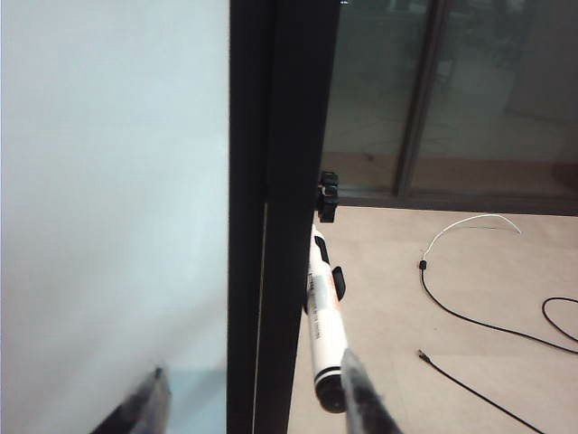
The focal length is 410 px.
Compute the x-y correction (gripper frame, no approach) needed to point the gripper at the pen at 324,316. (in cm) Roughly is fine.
right by 2 cm / down by 5 cm

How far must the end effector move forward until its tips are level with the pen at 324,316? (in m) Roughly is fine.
approx. 0.07 m

